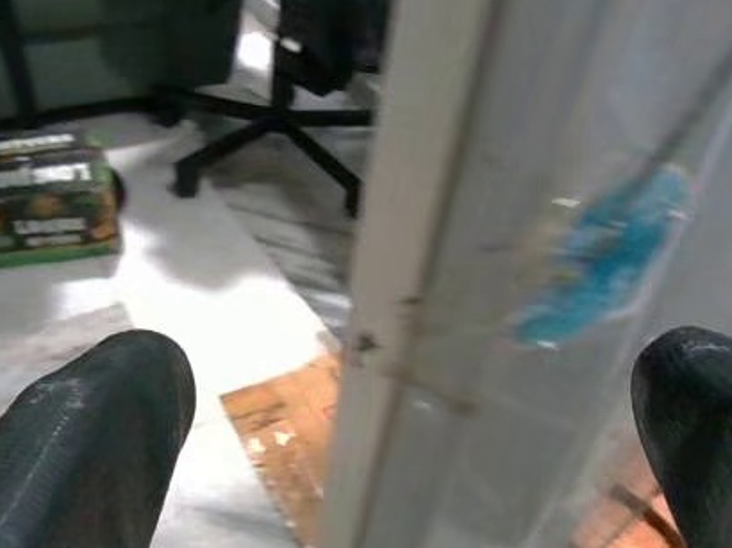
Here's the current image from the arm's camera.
<question>Pixel x=236, y=518 or pixel x=13, y=443: which one is farther away from the camera?</question>
<answer>pixel x=236, y=518</answer>
<question>Pick the nearer of pixel x=79, y=304 and pixel x=65, y=461.</question>
<answer>pixel x=65, y=461</answer>
<question>Report the depth value at pixel x=22, y=481. [inches]</question>
<answer>about 2.4 inches</answer>
<question>I want to know how far pixel x=388, y=470 is from the camera. [inches]</question>
<answer>about 12.1 inches</answer>
